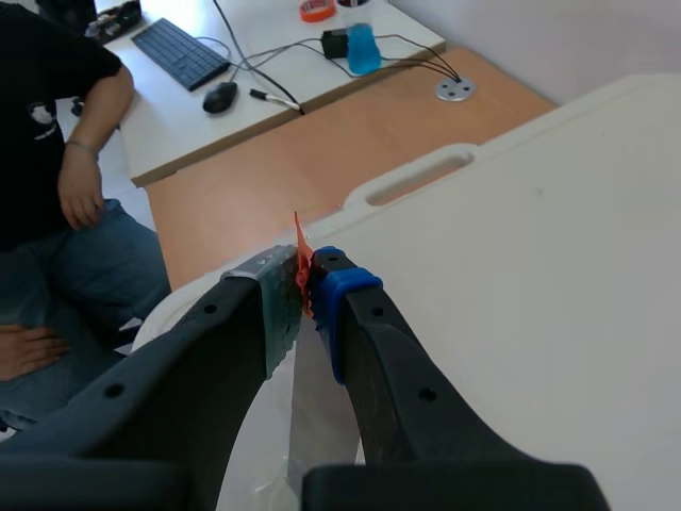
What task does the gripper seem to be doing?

Holding a small orange item

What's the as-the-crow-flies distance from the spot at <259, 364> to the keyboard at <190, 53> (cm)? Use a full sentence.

In the real scene, the spot at <259, 364> and the keyboard at <190, 53> are separated by 108.1 centimeters, point to point.

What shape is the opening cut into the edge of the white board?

It is a long, narrow slot with rounded ends.

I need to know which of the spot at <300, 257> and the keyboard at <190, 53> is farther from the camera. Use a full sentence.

Of the pair the spot at <300, 257> and the keyboard at <190, 53>, the one farther out is the keyboard.

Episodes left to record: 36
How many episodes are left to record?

There are 36 episodes left to record.

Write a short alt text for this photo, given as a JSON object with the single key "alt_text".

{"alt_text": "Dark gripper jaws holding a small orange item above a white board, with a seated person and a desk behind"}

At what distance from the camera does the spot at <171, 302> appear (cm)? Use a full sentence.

The z-distance from the camera to the spot at <171, 302> is 32.1 centimeters.

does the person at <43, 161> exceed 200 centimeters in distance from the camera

No

